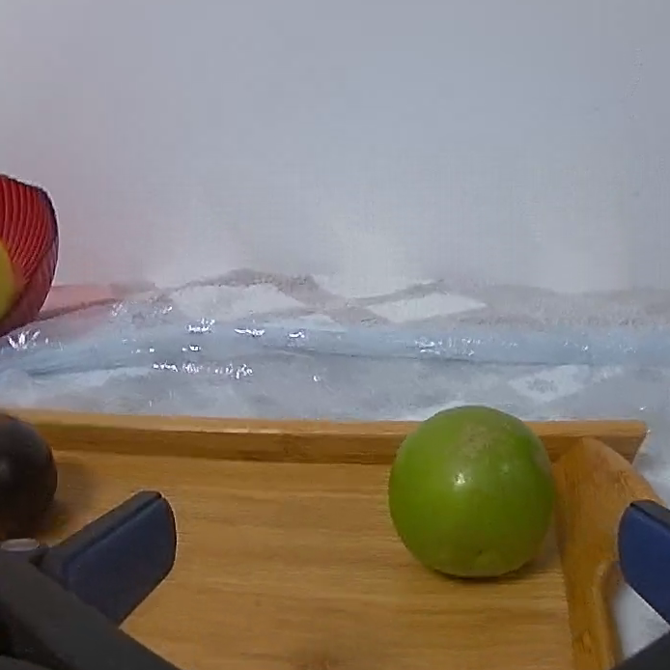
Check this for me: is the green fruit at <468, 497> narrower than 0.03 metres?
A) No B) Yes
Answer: A)
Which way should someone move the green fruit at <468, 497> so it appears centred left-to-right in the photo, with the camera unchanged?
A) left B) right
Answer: A)
